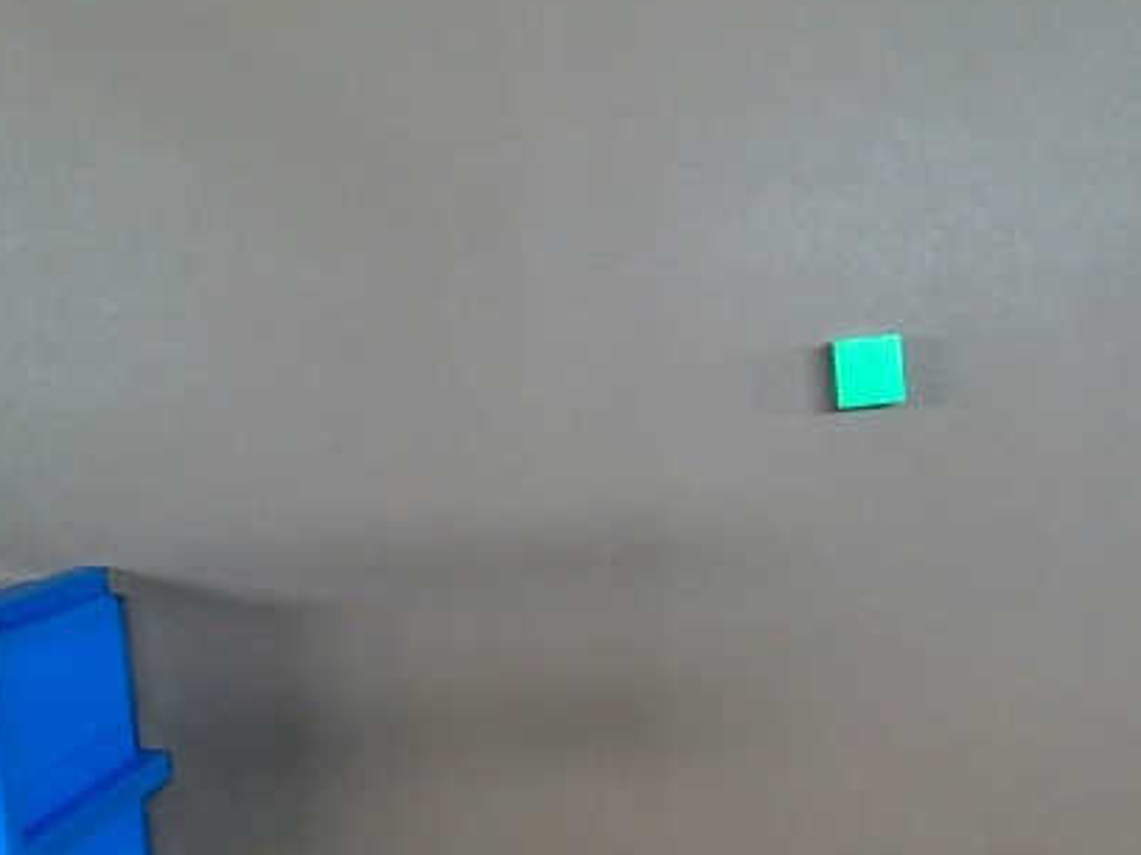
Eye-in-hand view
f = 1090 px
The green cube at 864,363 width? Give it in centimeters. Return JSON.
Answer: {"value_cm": 3.7}
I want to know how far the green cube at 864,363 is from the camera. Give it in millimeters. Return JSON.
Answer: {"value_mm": 573}
